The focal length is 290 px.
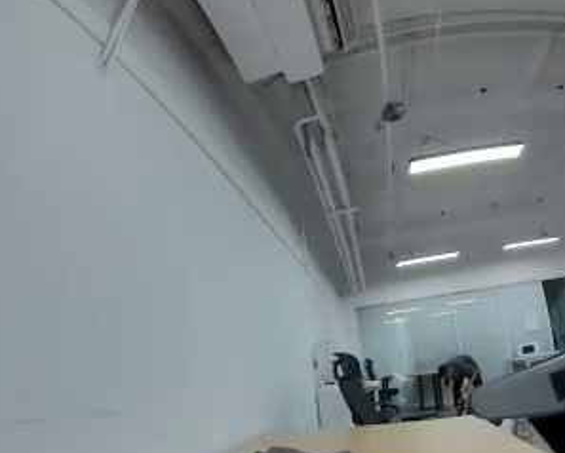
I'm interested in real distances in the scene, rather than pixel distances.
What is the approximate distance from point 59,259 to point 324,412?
7.835 feet

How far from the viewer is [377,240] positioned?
222.12 inches

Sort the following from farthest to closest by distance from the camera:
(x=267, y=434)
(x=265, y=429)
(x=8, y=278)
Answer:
(x=265, y=429) > (x=267, y=434) > (x=8, y=278)

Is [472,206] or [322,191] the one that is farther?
[472,206]

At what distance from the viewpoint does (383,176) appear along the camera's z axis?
4061 mm

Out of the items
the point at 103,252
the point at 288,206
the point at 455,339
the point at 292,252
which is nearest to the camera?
the point at 103,252

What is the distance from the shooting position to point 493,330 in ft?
14.819

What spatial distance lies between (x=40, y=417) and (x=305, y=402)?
199.6 cm

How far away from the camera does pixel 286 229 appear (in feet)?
8.839

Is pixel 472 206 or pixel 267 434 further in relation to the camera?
pixel 472 206

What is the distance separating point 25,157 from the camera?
53.6cm

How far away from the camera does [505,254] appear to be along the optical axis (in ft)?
17.056

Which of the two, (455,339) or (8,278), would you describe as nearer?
(8,278)

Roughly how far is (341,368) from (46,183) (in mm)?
1637

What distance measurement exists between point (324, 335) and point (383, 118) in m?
2.328

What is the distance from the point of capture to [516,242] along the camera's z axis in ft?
15.887

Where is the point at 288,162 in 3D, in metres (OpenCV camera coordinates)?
(0.064, -0.698, 3.275)

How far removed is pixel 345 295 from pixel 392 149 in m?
3.007

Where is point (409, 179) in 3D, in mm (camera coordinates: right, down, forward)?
(1820, -735, 4186)

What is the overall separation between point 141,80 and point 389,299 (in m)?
5.283

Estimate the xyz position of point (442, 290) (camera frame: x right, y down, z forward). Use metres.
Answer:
(3.106, 1.063, 5.150)

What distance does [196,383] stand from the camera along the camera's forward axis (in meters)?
0.849

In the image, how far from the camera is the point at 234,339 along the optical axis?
1.201 metres
